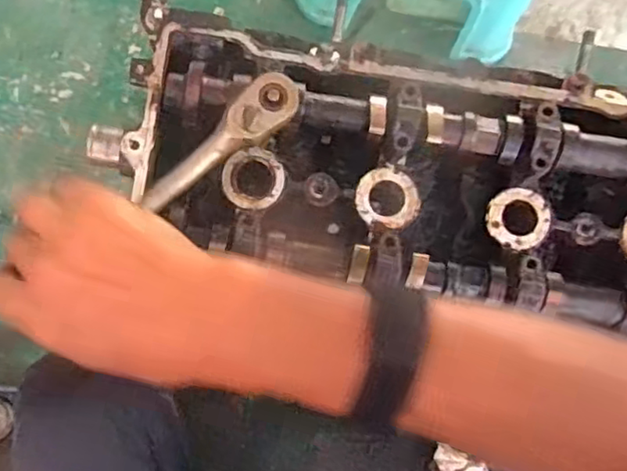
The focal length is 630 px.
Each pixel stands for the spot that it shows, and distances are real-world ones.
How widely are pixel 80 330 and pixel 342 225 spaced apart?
200 millimetres

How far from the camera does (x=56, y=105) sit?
95.9 cm

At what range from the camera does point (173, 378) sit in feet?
0.859

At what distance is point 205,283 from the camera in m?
0.267

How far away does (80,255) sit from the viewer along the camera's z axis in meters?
0.272

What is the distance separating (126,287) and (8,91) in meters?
0.826

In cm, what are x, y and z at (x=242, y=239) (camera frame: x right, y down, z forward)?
(-4.5, 0.3, 37.8)

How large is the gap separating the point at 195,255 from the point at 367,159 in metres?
0.182

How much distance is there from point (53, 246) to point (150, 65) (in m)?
0.178

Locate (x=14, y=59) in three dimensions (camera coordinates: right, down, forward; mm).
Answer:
(-481, -278, 962)

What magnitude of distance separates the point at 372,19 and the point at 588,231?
700 millimetres

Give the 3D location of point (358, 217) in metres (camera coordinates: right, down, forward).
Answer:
(0.026, -0.010, 0.418)

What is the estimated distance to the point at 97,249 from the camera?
10.66 inches

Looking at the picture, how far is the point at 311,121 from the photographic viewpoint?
0.415m

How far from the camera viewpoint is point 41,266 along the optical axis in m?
0.276

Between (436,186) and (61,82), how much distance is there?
2.463ft

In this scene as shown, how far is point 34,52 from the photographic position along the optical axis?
0.971 meters

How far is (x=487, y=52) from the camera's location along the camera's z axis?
1.108m
